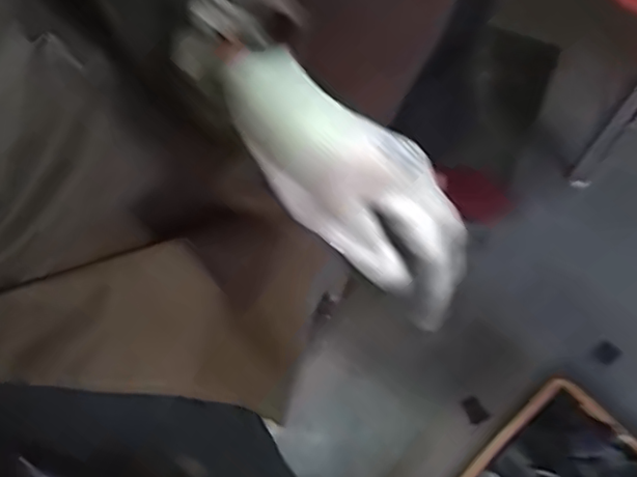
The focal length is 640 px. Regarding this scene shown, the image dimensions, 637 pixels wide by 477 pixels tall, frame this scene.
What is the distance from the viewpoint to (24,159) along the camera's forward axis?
32.4cm

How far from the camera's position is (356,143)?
320 millimetres

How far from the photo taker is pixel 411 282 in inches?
13.65

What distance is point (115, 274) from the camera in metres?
0.384

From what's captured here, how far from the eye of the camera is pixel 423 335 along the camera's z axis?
981 mm

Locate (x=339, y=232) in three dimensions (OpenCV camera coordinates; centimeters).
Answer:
(1.1, -0.3, 32.5)

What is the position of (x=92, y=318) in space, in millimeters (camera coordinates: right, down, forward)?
(-130, 46, 372)

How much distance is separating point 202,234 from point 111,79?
0.157 meters

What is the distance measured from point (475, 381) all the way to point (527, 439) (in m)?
0.113

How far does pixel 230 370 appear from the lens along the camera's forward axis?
0.437 metres

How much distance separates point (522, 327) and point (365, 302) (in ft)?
0.775

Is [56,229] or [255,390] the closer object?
[56,229]

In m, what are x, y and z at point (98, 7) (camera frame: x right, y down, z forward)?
(-0.109, -0.114, 0.319)

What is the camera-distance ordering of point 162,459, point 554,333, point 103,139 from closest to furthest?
point 162,459
point 103,139
point 554,333

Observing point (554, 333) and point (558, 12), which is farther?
point (558, 12)

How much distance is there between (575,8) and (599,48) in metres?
0.074

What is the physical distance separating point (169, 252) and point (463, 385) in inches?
25.63

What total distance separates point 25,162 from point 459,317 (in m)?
0.766

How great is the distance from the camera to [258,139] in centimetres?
32.3

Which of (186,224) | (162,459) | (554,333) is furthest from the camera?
(554,333)

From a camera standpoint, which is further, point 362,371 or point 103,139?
point 362,371

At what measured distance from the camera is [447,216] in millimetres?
342

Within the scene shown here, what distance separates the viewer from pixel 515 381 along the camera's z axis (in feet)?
3.031
